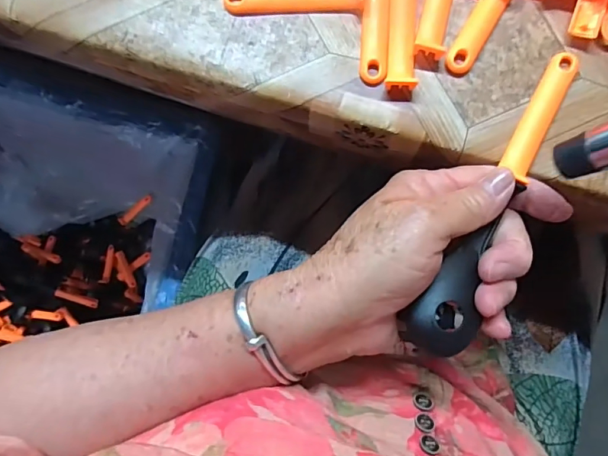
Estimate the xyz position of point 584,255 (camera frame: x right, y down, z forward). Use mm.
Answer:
(233, 23, 378)

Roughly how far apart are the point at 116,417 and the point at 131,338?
0.036m

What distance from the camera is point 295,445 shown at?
206 millimetres

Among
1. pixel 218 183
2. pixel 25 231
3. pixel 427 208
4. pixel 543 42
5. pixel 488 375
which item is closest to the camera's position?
pixel 427 208

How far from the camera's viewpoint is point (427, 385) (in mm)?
285

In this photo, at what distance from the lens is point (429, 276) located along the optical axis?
214 mm

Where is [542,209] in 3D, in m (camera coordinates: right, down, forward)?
(0.123, -0.010, 0.236)

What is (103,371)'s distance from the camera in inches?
8.92

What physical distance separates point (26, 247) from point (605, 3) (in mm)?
989

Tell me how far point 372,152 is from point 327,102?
4.2 centimetres

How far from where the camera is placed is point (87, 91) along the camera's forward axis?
54.6cm

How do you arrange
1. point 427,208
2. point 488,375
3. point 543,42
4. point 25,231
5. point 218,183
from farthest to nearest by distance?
1. point 25,231
2. point 218,183
3. point 488,375
4. point 543,42
5. point 427,208

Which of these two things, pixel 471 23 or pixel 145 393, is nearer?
pixel 145 393

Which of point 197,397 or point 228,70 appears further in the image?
point 228,70

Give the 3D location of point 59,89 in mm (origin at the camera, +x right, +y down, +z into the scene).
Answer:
(-282, -161, 556)

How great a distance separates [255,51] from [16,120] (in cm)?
50.2

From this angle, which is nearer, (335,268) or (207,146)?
(335,268)

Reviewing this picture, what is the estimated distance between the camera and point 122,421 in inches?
8.79

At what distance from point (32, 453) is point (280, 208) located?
242 millimetres

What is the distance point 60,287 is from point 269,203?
2.281ft

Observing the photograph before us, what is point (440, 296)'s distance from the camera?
224mm

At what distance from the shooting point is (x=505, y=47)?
0.812 ft

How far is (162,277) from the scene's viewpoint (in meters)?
0.565
